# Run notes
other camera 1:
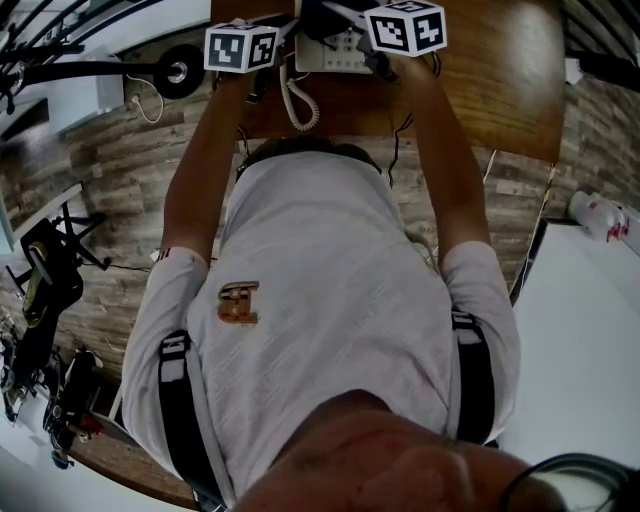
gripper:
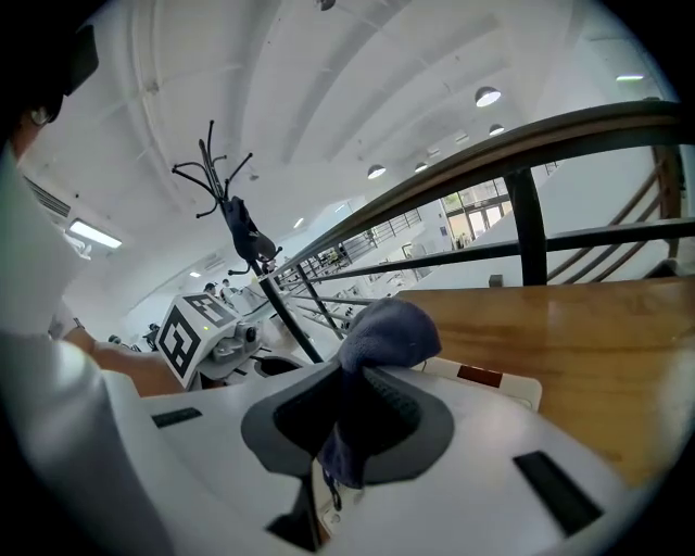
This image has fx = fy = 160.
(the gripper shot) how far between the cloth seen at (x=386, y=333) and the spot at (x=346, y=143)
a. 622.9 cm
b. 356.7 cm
a
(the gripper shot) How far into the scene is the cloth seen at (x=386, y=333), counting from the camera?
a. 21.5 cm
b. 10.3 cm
b
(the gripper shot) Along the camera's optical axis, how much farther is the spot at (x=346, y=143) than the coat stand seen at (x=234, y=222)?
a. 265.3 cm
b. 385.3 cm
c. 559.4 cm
b
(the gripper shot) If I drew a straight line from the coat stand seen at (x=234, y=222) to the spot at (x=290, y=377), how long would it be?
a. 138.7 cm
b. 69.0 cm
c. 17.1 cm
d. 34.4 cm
b
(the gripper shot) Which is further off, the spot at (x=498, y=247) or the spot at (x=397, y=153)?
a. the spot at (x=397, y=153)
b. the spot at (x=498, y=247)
a
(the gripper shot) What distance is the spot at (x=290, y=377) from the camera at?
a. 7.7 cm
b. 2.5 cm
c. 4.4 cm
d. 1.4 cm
a
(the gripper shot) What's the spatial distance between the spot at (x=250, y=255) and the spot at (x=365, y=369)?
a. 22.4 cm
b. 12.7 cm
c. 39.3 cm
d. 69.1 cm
d
